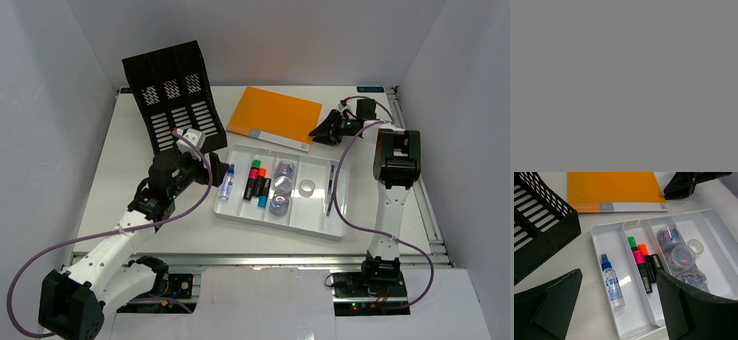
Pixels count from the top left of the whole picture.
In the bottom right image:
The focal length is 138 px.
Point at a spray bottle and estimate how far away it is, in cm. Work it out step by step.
Position in the image: (612, 285)
Opposite edges: (602, 254), (619, 307)
Size in pixels = √((619 - 602)² + (307 - 254)²) = 56 px
Real size ≈ 12.7 cm
Depth = focal length × real size / size in pixels = 138 × 12.7 / 56 = 31.3 cm
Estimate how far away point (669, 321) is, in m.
0.109
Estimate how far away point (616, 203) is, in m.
0.418
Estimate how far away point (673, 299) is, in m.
0.099
